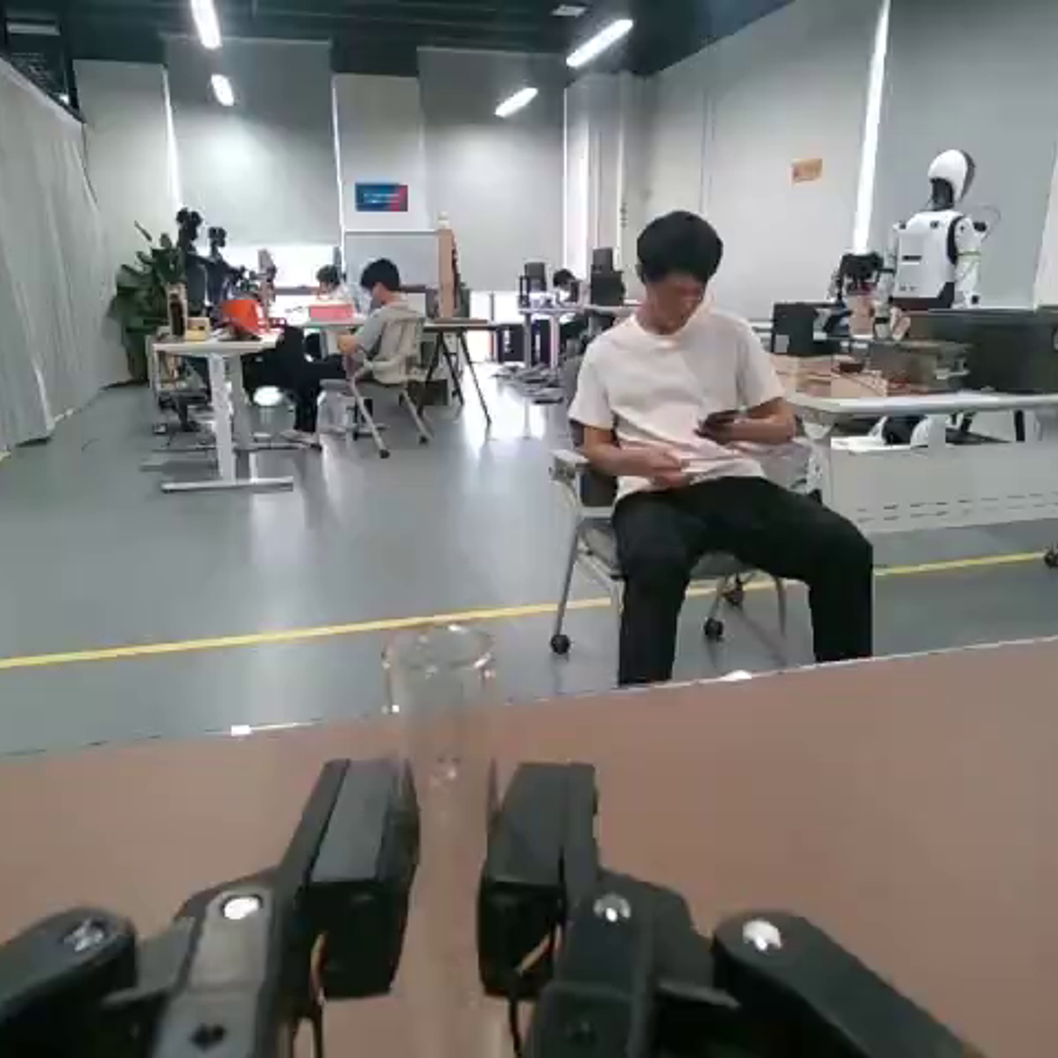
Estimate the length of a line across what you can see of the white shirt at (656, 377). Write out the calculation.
True size ≈ 39.5 cm
Edge pixels: (587, 352), (746, 409)
Size in pixels = sqrt((746 - 587)^2 + (409 - 352)^2) = 169 px
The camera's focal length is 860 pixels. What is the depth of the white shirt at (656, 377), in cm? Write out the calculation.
Distance = focal length * true size / size in pixels = 860 * 39.5 / 169 = 201.0 cm
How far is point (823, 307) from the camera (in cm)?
242.4
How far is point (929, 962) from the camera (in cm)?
42.6
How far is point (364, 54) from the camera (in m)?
6.029
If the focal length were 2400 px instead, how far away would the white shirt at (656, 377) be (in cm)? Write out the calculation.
Distance = focal length * true size / size in pixels = 2400 * 39.5 / 169 = 560.9 cm
